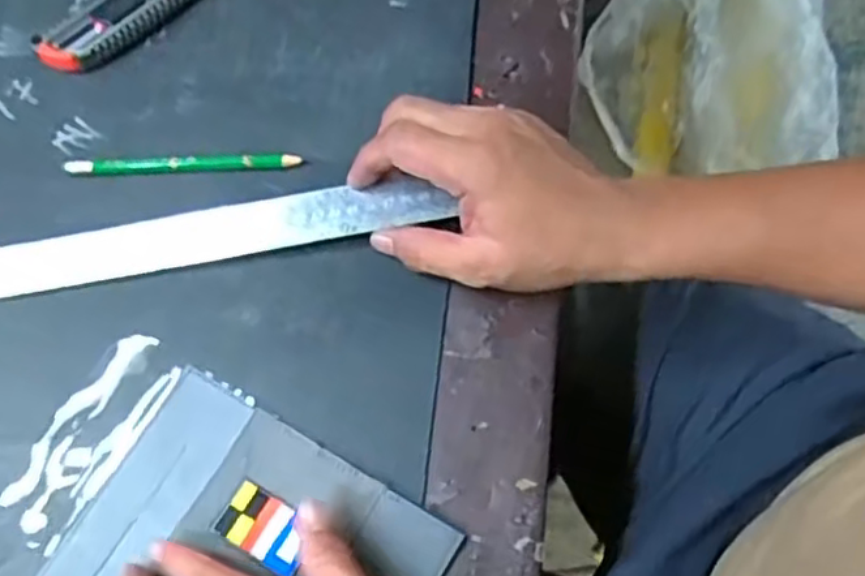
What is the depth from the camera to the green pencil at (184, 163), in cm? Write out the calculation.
Edges: (63, 169), (303, 160)
Actual size parallel to the image plane ≈ 13.8 cm
Size in the image = √((303 - 63)² + (169 - 160)²) = 240 px
Focal length ≈ 820 px
Depth = focal length × actual size / size in the image = 820 × 13.8 / 240 = 47.1 cm
